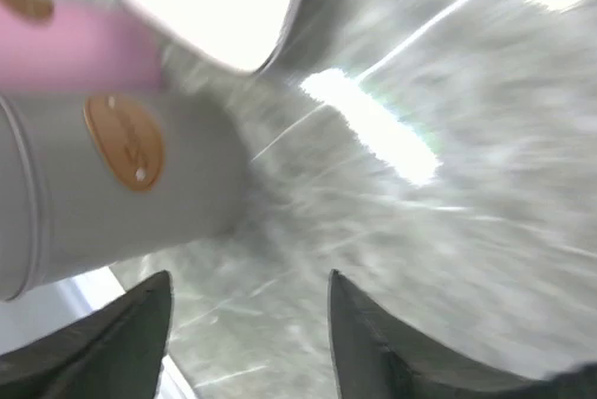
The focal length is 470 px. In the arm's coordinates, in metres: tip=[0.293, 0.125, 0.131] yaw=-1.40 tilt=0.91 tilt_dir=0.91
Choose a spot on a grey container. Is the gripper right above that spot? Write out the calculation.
Grey container: pixel (38, 190)
Where the gripper would land: (411, 217)
Error right in the image ≈ -0.109 m
Error up in the image ≈ 0.020 m
Image right, in the arm's axes = (cos(yaw), sin(yaw)) = (cos(-1.40), sin(-1.40)) = (0.170, -0.985)
Image up, in the arm's axes = (-sin(yaw), cos(yaw)) = (0.985, 0.170)
Move = error right × image right + error up × image up = -0.109 × (0.170, -0.985) + 0.020 × (0.985, 0.170) = (0.001, 0.111) m
Goal = tip + move = (0.293, 0.125) + (0.001, 0.111) = (0.294, 0.236) m
Length of the move = √(0.001² + 0.111²) = 0.111 m
Lined up (within 0.02 m)? 0.111 ≥ 0.02, so no
